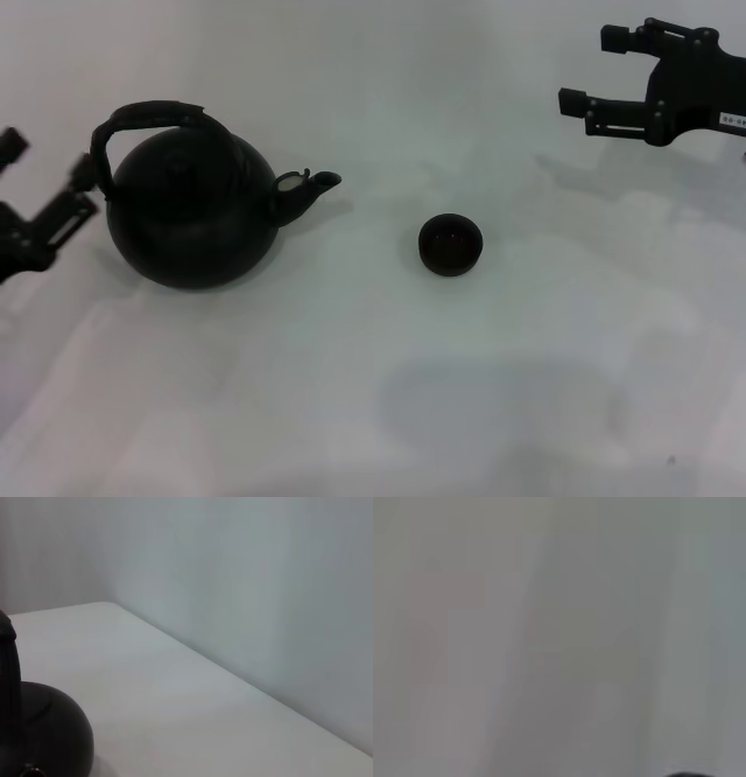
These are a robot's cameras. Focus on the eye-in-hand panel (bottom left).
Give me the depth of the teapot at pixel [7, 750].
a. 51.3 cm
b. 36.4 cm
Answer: b.
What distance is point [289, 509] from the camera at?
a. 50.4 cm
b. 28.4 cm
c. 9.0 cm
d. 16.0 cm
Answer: a.
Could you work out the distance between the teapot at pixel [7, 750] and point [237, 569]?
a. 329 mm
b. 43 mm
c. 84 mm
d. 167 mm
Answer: a.
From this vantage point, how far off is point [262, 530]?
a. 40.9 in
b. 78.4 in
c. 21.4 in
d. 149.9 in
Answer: c.
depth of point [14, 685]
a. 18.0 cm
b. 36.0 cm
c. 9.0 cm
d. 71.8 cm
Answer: b.
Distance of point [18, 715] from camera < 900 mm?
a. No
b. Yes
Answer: b.
